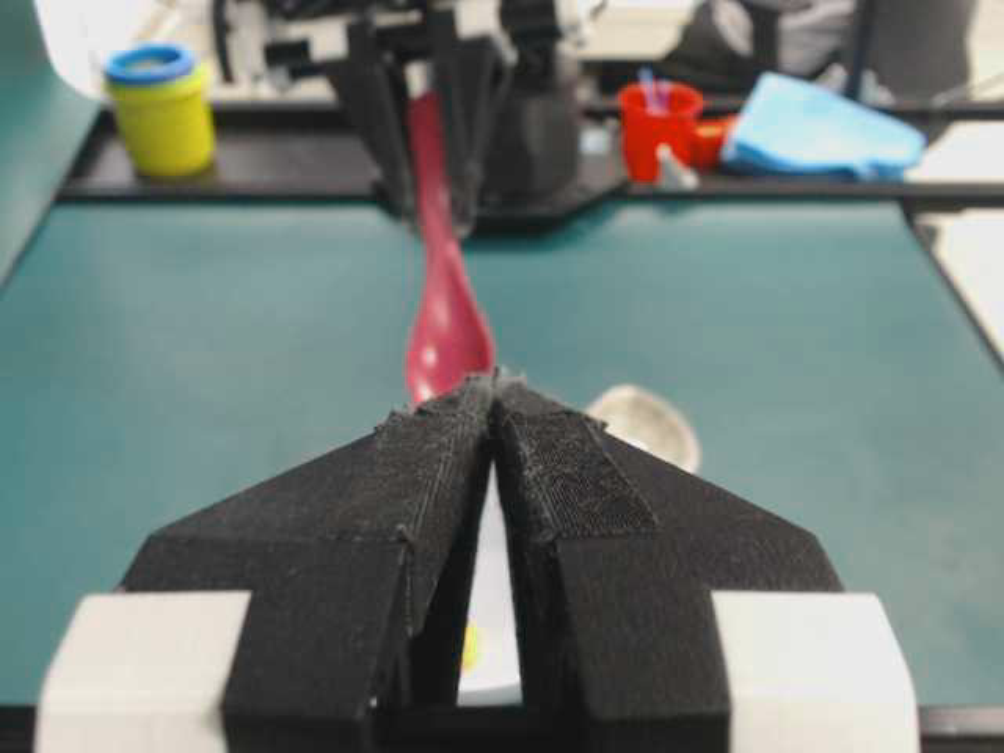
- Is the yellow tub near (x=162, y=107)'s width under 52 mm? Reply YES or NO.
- NO
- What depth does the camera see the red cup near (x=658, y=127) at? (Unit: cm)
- ~80.6 cm
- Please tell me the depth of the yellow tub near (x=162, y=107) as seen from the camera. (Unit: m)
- ~0.778 m
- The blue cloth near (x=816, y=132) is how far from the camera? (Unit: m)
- ~0.858 m
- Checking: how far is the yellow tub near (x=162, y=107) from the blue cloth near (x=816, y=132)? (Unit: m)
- ~0.543 m
